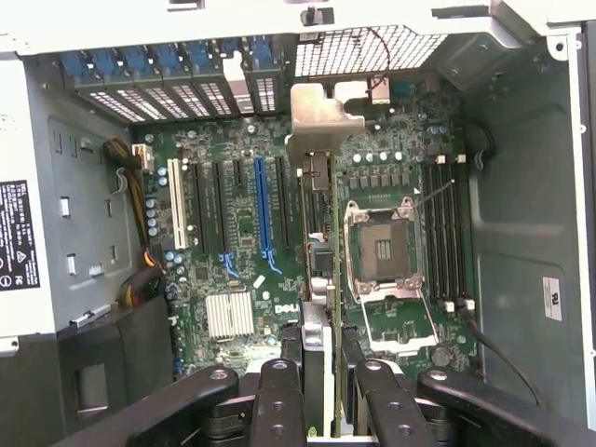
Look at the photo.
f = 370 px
Q1. Tell me the distance from the viewpoint to the socket at pixel (382, 247).
A1. ~365 mm

Q2. Is the motherboard at pixel (233, 233) less than 500 mm out from the lens? Answer yes or no.
A2. yes

Q3. How far do you reckon the motherboard at pixel (233, 233) is from the socket at pixel (382, 247)?
A3. ~148 mm

